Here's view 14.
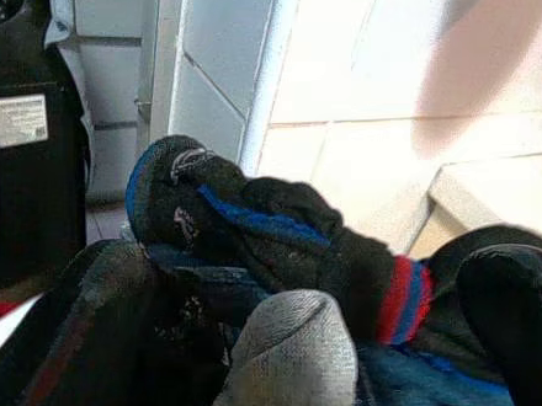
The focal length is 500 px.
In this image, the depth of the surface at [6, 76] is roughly 455 millimeters.
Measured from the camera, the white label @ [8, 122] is 476 millimeters away.
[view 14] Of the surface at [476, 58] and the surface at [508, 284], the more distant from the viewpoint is the surface at [476, 58].
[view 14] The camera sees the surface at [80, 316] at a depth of 68 millimeters.
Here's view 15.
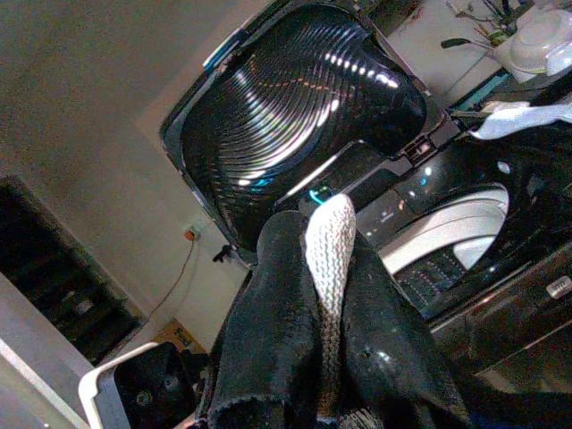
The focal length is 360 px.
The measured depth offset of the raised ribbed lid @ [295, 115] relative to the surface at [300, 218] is 581 millimeters.
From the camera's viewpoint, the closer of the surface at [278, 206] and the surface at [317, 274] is the surface at [317, 274].
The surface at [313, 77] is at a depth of 640 millimeters.
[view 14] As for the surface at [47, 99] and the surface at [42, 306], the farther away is the surface at [47, 99].
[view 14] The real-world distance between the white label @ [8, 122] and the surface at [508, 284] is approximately 495 millimeters.
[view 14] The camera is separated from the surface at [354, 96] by 379 millimeters.
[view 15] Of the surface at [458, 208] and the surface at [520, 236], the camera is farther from the surface at [458, 208].
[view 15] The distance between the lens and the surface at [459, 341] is 321 millimeters.
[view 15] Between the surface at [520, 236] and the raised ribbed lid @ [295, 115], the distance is 420 millimeters.
